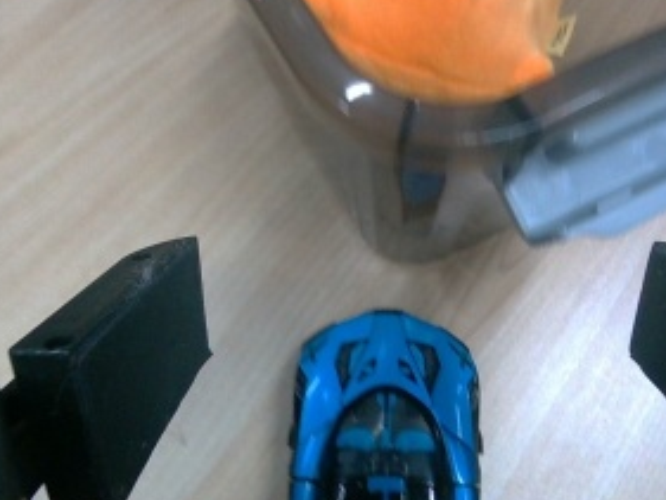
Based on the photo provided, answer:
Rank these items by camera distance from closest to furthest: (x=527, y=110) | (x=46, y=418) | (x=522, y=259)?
(x=46, y=418) → (x=527, y=110) → (x=522, y=259)

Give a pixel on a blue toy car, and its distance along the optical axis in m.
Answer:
[385, 432], 0.175 m

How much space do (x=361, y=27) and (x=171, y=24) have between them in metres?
0.168

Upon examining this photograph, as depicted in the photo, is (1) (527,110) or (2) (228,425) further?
(2) (228,425)

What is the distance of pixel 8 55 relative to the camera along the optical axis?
0.929ft

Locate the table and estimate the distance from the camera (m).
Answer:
(48,143), 0.260 m

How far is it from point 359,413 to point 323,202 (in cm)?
9.9

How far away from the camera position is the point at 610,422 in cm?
19.3

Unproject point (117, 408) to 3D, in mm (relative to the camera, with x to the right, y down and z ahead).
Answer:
(-29, 22, 72)

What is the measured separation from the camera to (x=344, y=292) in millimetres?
221

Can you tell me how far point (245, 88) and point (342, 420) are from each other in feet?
0.564

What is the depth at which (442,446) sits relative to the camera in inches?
6.77

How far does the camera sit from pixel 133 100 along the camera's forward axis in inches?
10.49

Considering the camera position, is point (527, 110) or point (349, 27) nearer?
point (527, 110)

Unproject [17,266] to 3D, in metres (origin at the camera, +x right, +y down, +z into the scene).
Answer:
(-0.138, 0.007, 0.237)

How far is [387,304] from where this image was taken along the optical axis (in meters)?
0.218

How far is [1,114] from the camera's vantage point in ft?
0.882

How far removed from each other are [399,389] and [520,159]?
97 mm

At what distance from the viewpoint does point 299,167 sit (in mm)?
246
